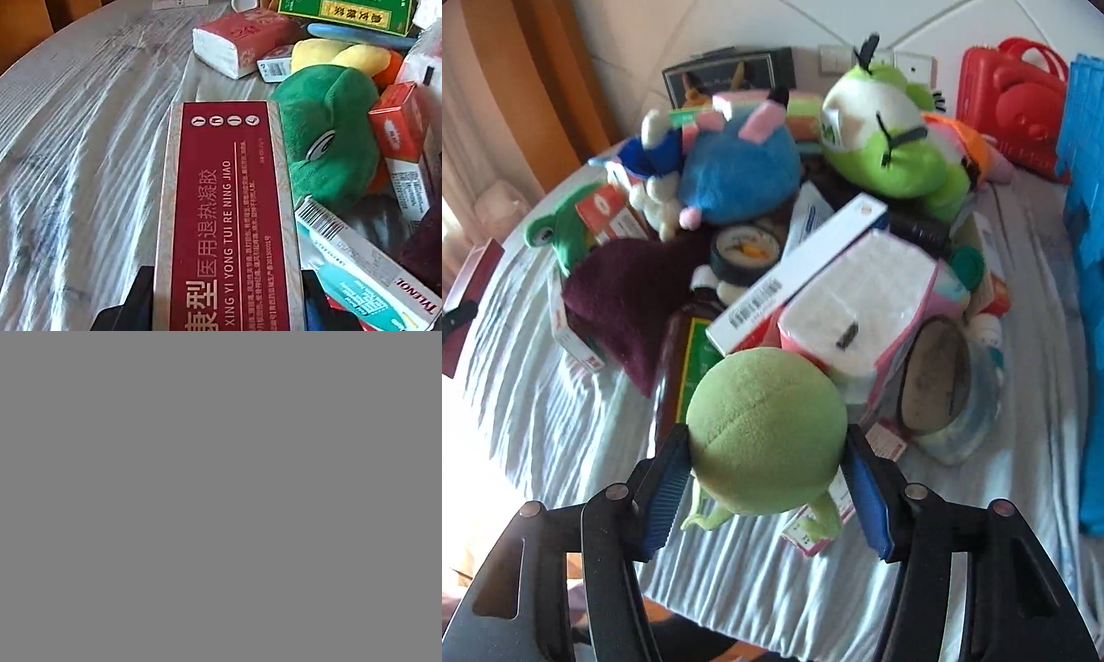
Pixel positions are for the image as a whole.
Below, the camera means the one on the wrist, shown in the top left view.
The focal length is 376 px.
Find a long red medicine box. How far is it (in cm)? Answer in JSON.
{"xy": [232, 294], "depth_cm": 10.2}
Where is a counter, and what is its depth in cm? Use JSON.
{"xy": [31, 197], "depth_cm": 32.8}
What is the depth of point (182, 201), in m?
0.122
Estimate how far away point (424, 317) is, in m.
0.166
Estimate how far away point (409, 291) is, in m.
0.177
